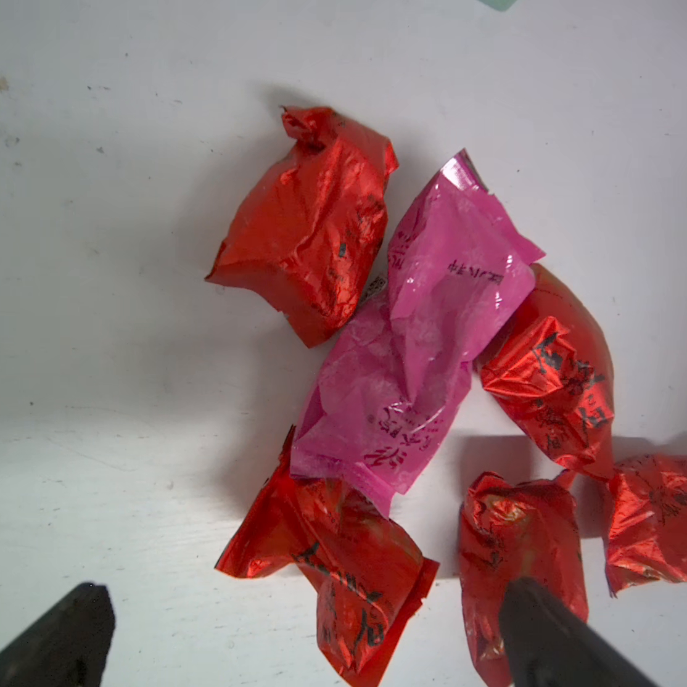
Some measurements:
### I need to center on the pink tea bag at 396,376. Shift left or right?
right

### does the gripper's pointing line pass within 5cm of the red tea bag at 314,525
yes

### How far sideways, vertically and forward or back is the red packet at 298,253 from the tool tip?
0.5cm to the left, then 5.6cm up, then 8.1cm forward

### What distance separates the red tea bag at 314,525 from the camera?
14.5cm

